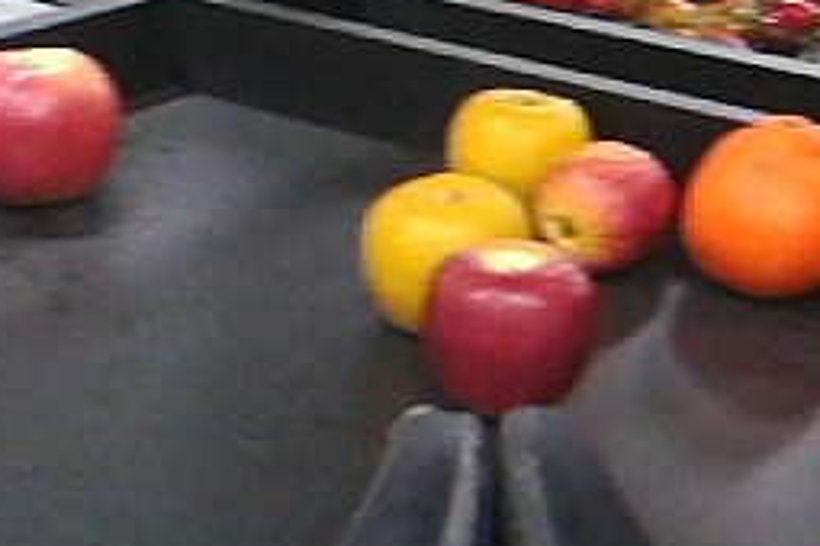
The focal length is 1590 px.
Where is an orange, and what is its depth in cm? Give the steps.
Location: (770, 200)
Endpoints: (773, 117), (773, 297)
Span in the image = 297 − 117 = 180 px
Real span ≈ 9.4 cm
Distance from the camera = focal length × real span ÷ span in the image = 1590 × 9.4 ÷ 180 = 83.0 cm
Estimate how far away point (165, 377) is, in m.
0.734
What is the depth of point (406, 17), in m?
1.144
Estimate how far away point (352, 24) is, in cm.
105.5
